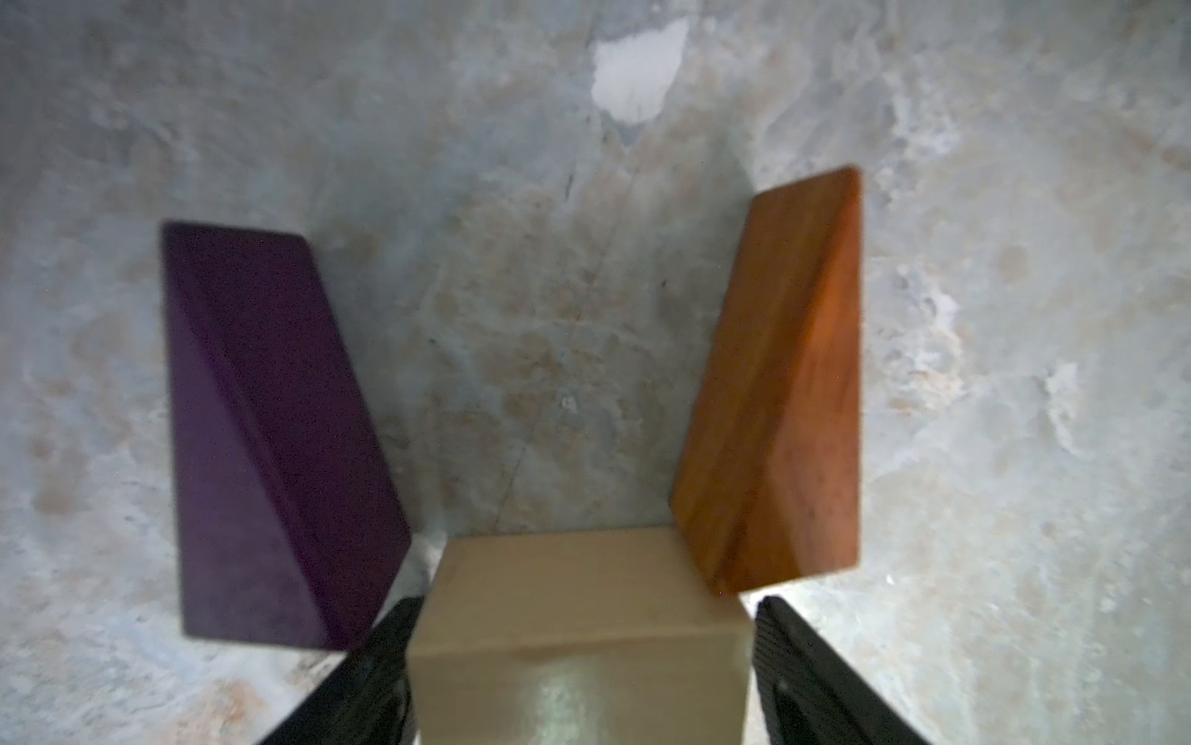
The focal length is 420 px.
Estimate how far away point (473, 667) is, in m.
0.07
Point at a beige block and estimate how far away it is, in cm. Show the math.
Location: (577, 640)
Opposite edges: (413, 636), (752, 636)
Apparent span = 752 - 413 = 339 px
Physical span ≈ 5.8 cm
Distance from the camera = focal length · physical span / apparent span = 420 · 5.8 / 339 = 7.2 cm
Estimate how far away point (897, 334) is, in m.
0.09
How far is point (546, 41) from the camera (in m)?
0.07
